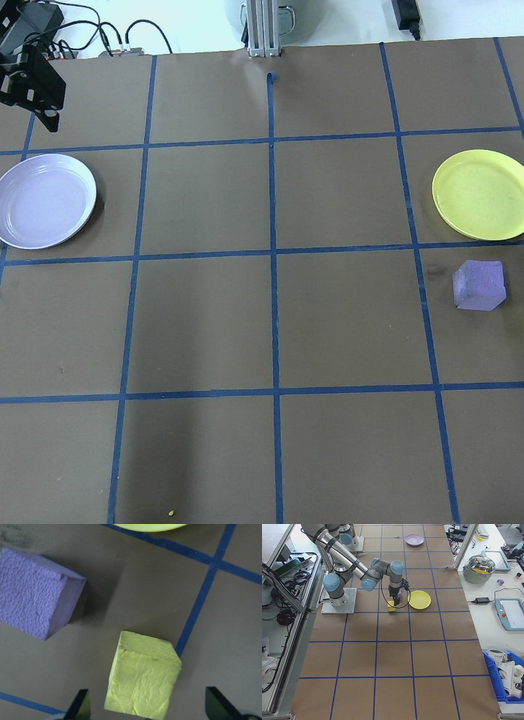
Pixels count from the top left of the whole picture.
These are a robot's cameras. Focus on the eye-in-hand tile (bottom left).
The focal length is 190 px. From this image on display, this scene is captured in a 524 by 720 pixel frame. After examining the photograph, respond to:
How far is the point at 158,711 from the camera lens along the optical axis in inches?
6.96

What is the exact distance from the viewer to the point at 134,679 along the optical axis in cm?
17.0

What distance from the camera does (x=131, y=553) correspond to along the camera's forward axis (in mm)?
204

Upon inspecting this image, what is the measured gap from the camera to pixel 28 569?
0.477 feet

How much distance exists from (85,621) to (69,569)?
60mm

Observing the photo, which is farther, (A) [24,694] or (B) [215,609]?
(A) [24,694]

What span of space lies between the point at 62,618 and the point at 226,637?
185 millimetres

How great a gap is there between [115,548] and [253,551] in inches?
5.86

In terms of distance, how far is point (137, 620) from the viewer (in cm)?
22.0

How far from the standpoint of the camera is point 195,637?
22.4 cm

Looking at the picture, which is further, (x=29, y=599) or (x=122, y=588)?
(x=122, y=588)

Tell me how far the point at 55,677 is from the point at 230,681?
8.59 inches

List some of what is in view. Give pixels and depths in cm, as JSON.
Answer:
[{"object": "yellow block", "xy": [143, 677], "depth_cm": 17.0}]

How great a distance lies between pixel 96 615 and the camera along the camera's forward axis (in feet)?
0.72

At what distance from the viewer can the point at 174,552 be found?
0.20 m

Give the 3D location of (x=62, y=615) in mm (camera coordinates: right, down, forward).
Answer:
(-66, -6, 178)

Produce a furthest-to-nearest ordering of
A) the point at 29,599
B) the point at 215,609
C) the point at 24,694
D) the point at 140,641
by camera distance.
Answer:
the point at 24,694
the point at 215,609
the point at 140,641
the point at 29,599

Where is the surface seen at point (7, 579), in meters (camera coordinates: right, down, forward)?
(-0.098, -0.033, 0.147)
